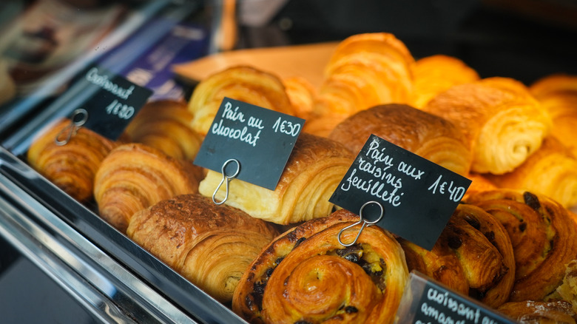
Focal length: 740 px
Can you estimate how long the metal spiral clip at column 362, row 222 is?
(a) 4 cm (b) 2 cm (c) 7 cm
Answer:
a
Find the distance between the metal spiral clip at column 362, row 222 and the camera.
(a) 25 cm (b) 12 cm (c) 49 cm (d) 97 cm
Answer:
c
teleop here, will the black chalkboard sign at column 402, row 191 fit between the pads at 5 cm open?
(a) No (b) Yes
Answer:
a
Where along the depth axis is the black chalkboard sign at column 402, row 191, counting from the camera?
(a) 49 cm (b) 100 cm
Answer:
a
